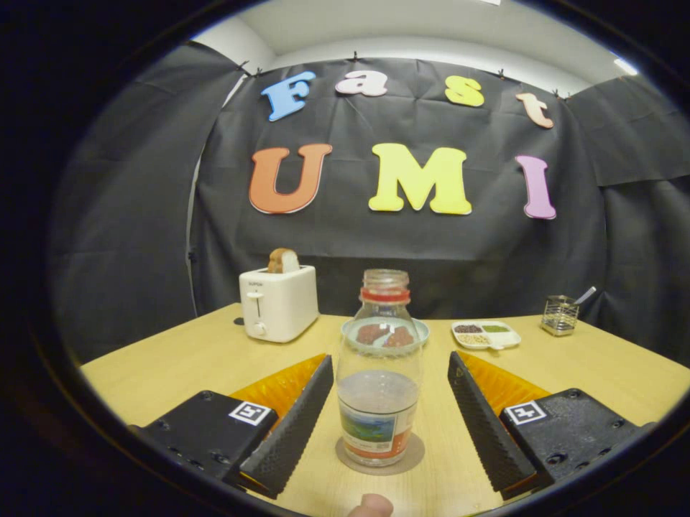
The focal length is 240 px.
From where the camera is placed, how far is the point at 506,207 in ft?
2.071

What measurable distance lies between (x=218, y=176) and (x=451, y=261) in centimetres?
98.5

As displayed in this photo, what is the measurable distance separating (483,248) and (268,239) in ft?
2.359

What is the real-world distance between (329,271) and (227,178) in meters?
0.618

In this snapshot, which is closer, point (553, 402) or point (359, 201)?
point (553, 402)

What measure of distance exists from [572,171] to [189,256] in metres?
1.617

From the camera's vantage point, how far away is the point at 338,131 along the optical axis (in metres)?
0.747

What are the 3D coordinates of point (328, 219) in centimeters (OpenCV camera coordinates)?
(-5.5, -14.4, 75.1)

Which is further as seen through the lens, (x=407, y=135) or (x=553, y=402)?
(x=407, y=135)

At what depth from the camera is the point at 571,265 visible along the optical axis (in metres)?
0.577

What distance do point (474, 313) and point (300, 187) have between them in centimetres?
76.1

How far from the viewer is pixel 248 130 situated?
32.22 inches

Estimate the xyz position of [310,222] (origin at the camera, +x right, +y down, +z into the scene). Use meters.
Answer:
(-0.115, -0.133, 0.763)

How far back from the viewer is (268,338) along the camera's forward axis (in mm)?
437

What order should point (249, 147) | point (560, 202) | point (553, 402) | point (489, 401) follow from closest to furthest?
point (553, 402) → point (489, 401) → point (560, 202) → point (249, 147)

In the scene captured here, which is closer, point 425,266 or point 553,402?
point 553,402

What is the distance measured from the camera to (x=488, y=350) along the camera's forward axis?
1.176 ft

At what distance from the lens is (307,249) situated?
2.511 ft

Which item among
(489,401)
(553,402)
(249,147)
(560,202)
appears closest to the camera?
(553,402)

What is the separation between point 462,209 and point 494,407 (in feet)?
2.356

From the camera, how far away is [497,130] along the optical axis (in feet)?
2.059

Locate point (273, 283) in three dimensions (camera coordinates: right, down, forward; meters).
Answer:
(-0.138, 0.054, 0.433)

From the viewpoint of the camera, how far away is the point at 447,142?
67.5 centimetres
